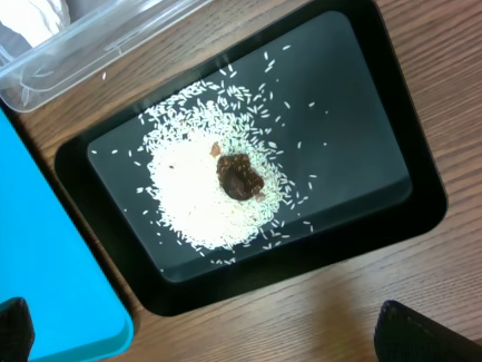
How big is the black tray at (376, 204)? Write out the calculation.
True span ~ 28.4 cm
Edges: (85, 218), (410, 100)
Apparent span = sqrt((410 - 85)**2 + (218 - 100)**2) = 346 px
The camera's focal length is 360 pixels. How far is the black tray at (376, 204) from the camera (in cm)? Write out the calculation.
Depth = focal length * true span / apparent span = 360 * 28.4 / 346 = 29.5 cm
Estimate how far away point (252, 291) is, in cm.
33.3
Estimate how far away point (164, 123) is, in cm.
31.3
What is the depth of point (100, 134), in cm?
32.8
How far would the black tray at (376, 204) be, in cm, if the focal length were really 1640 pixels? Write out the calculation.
Depth = focal length * true span / apparent span = 1640 * 28.4 / 346 = 134.6 cm
